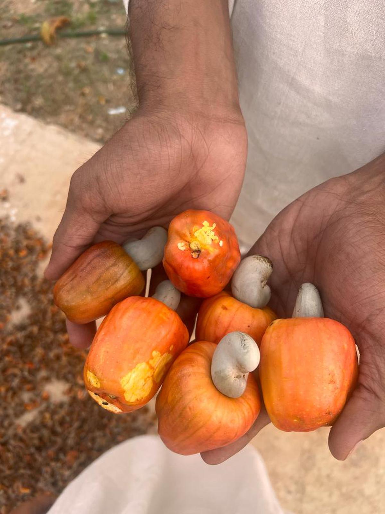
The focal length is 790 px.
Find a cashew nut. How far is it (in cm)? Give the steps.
Location: (234, 363)
Opposite edges: (225, 394), (243, 332)
Span in the image = sqrt((243 - 225)^2 + (394 - 332)^2) = 65 px
Physical span ≈ 3.6 cm
Distance = focal length * physical span / span in the image = 790 * 3.6 / 65 = 43.8 cm
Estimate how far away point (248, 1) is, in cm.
53.9
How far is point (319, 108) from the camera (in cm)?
55.4
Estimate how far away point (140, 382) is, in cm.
44.9
